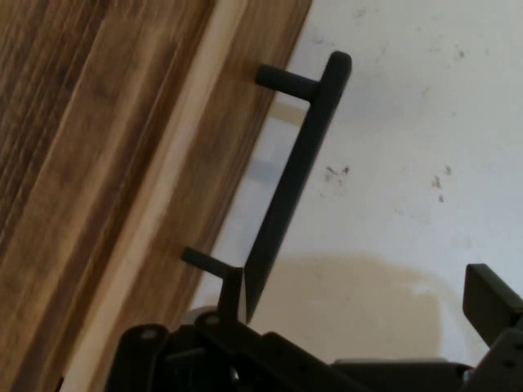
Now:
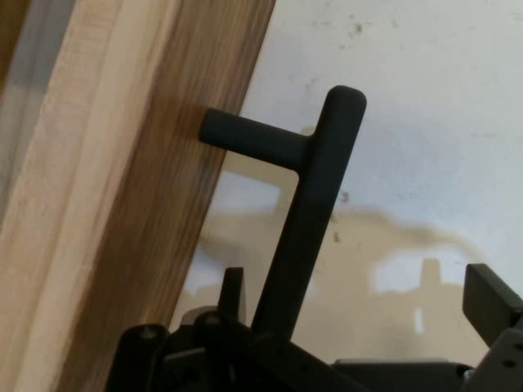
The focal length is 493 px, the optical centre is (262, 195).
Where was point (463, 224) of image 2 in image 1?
out of view
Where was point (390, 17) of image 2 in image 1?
[487, 48]
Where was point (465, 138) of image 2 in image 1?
out of view
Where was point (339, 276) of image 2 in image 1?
[441, 224]
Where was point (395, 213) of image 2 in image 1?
[485, 183]
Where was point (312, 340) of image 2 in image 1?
[419, 267]
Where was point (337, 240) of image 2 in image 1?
[441, 200]
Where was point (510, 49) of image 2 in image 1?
out of view
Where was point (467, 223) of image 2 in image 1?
out of view
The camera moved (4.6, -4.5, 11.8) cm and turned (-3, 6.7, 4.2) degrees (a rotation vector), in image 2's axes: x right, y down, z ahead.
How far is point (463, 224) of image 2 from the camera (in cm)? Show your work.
Same point in image 1: out of view, so can't triangulate
Depth by eye ≈ 23.4 cm
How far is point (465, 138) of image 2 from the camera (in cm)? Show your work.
Same point in image 1: out of view, so can't triangulate
Depth by eye ≈ 23.7 cm
